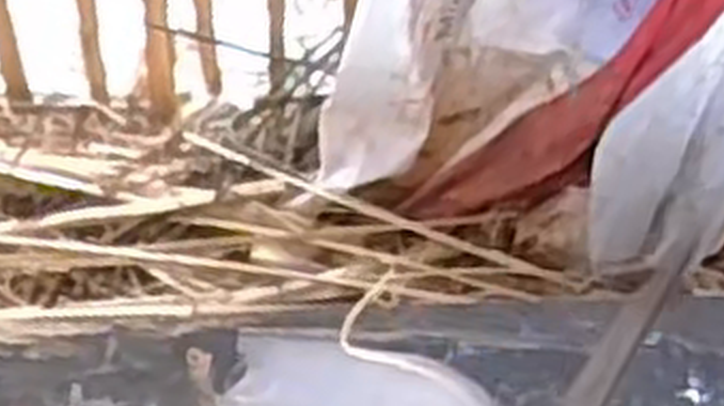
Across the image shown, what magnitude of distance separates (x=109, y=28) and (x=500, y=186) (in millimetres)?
518

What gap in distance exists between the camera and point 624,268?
1354 millimetres

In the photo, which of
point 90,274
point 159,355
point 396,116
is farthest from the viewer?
point 90,274

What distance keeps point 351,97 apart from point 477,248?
0.204 meters

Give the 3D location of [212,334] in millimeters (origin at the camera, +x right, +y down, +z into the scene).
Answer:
(-78, 69, 748)

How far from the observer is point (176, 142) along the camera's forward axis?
1595 mm

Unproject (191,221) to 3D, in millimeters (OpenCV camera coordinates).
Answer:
(-179, 19, 1494)

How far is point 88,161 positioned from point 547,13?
570mm

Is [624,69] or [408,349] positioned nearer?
[408,349]

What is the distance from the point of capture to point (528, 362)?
2.408ft

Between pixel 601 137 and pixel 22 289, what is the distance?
631 mm

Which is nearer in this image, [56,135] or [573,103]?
[573,103]

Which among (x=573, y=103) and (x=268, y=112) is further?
(x=268, y=112)

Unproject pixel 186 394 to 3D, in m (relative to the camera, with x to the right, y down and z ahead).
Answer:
(-0.087, 0.095, 0.710)

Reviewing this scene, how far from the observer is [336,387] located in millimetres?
718

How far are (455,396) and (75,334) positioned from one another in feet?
0.686

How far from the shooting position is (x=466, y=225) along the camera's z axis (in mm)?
1404

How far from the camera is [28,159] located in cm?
155.5

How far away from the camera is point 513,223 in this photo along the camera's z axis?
4.751 feet

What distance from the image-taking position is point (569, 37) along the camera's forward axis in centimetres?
124.0

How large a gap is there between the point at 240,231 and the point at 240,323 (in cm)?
72.1

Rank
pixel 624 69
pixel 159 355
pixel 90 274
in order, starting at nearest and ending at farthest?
pixel 159 355, pixel 624 69, pixel 90 274

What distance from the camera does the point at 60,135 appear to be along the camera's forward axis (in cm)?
163.3
